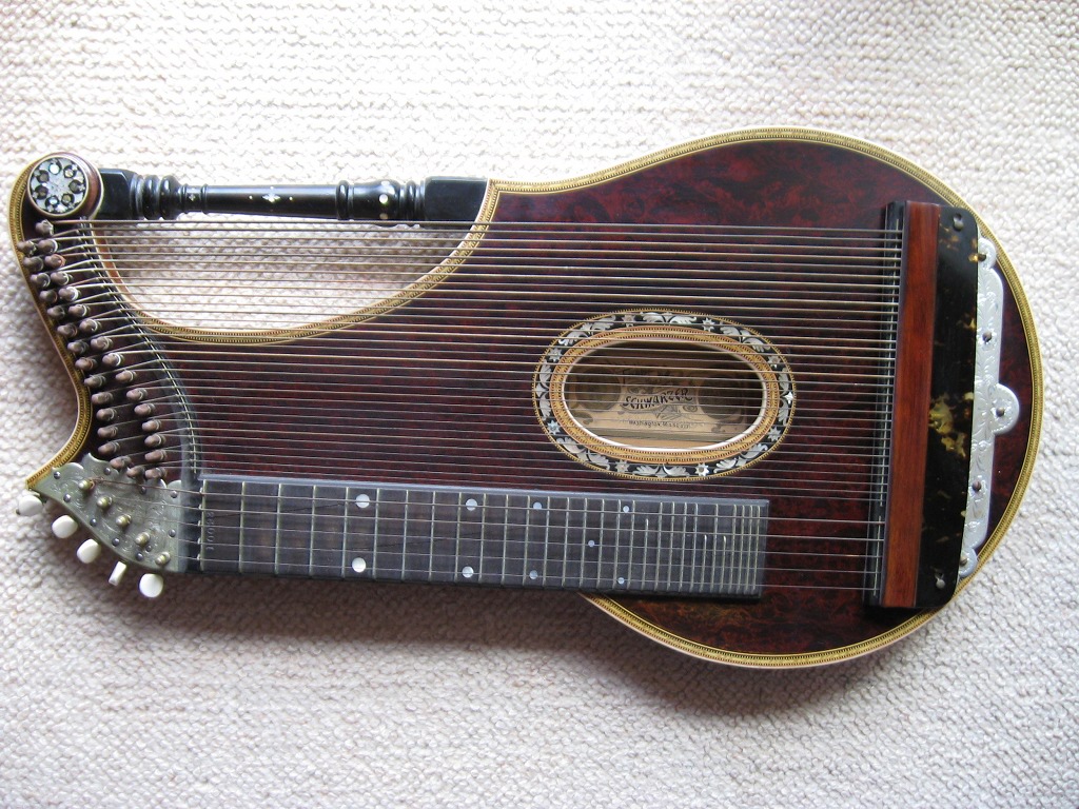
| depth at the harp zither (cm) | 58.7 |
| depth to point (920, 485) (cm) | 58.2 |
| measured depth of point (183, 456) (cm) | 58.2 |
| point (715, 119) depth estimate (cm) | 64.5 |
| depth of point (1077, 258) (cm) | 65.2 |
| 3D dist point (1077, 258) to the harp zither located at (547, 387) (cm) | 38.7 |
